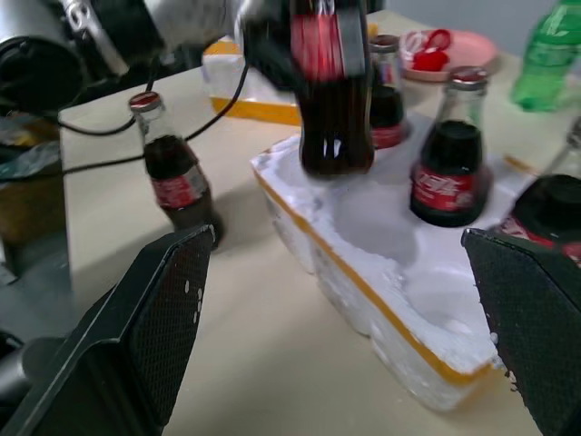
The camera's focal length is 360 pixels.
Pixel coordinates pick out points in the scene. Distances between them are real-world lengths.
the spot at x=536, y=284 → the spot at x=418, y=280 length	20.2 centimetres
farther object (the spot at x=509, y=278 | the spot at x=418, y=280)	the spot at x=418, y=280
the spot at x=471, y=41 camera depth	65.7 centimetres
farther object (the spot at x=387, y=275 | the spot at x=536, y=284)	the spot at x=387, y=275
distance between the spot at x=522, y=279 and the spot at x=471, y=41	73.6 centimetres
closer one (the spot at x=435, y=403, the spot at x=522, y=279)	the spot at x=522, y=279
